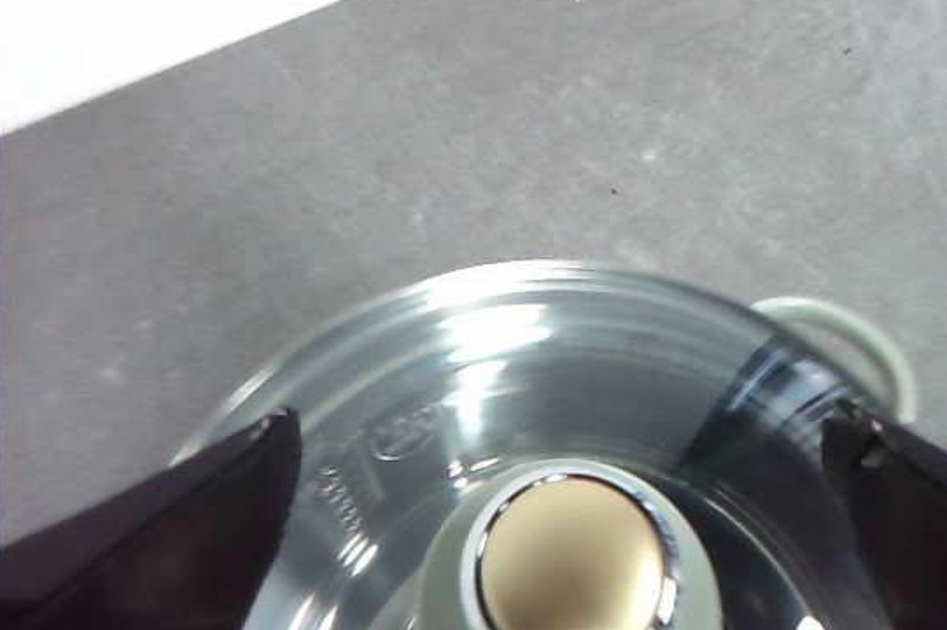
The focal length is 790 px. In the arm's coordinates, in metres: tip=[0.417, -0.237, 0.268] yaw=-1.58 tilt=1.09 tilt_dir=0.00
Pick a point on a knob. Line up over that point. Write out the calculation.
Knob: pixel (571, 573)
Where the gripper would land: (577, 595)
Gap right in the picture: about -0.001 m
Gap up in the picture: about 0.004 m
Picture right, in the arm's axes = (cos(yaw), sin(yaw)) = (cos(-1.58), sin(-1.58)) = (-0.009, -1.000)
Picture up, in the arm's axes = (-sin(yaw), cos(yaw)) = (1.000, -0.009)
Move = gap right * picture right + gap up * picture up = -0.001 * (-0.009, -1.000) + 0.004 * (1.000, -0.009) = (0.004, 0.001) m
Goal = tip + move = (0.417, -0.237) + (0.004, 0.001) = (0.421, -0.236) m
Distance to move = sqrt(0.004^2 + 0.001^2) = 0.004 m
Lined up before the move (within 0.02 m)? 0.004 < 0.02, so yes
